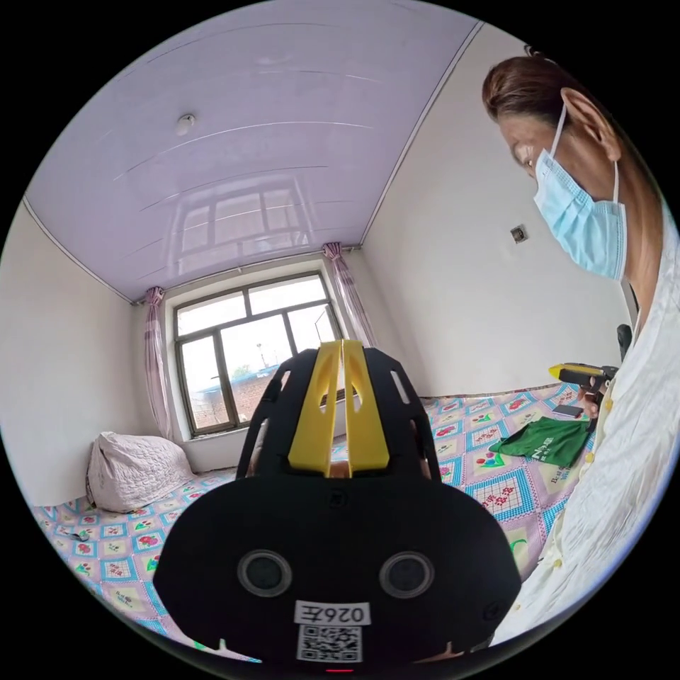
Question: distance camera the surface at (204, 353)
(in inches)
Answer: 92.6 inches.

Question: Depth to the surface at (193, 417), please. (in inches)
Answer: 81.6 inches.

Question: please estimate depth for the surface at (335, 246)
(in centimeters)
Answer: 265.8 centimeters.

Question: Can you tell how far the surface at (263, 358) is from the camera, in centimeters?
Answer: 254.2 centimeters.

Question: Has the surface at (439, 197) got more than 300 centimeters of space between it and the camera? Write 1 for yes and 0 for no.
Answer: 0

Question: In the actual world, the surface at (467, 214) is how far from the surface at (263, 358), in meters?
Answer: 2.715 meters.

